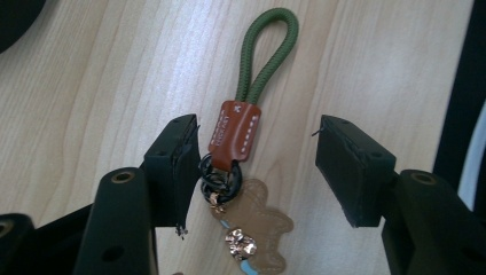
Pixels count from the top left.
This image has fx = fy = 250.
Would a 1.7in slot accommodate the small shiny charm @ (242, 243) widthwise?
yep
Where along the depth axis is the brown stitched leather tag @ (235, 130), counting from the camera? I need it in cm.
13.9cm
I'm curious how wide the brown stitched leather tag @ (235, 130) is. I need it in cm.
2.2cm
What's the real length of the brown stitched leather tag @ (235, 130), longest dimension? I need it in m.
0.040m
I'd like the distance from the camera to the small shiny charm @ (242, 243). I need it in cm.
14.9cm
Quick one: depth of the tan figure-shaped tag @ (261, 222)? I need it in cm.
14.9cm
